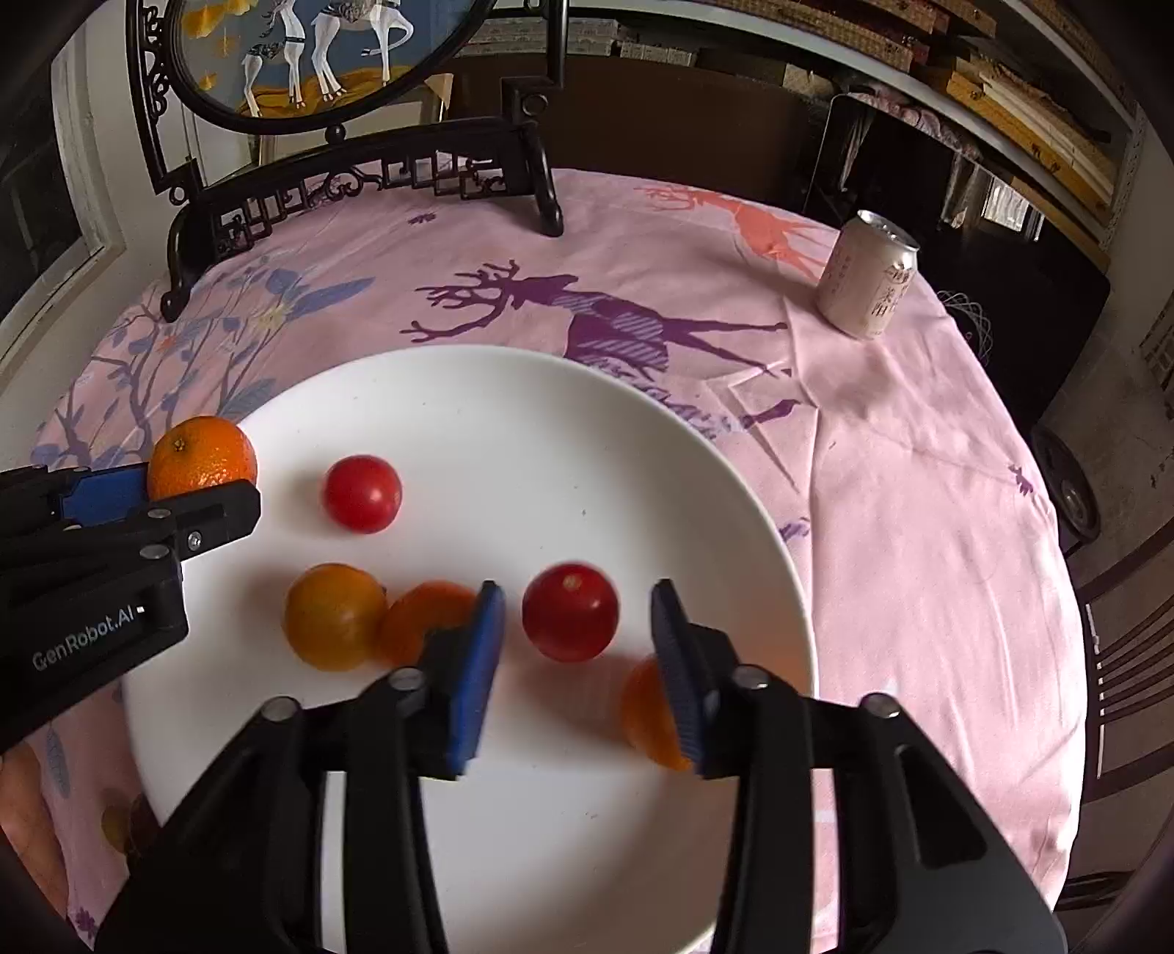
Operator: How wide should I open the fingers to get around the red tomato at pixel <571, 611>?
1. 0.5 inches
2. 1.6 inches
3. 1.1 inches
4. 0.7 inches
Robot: 3.
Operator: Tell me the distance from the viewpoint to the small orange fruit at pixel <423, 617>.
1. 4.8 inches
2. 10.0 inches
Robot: 1.
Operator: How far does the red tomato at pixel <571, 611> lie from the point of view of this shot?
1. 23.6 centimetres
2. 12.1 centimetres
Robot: 2.
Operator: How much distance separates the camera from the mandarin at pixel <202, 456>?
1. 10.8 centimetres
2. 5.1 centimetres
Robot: 1.
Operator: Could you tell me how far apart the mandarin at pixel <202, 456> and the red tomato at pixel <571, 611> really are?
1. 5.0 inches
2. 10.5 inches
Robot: 1.
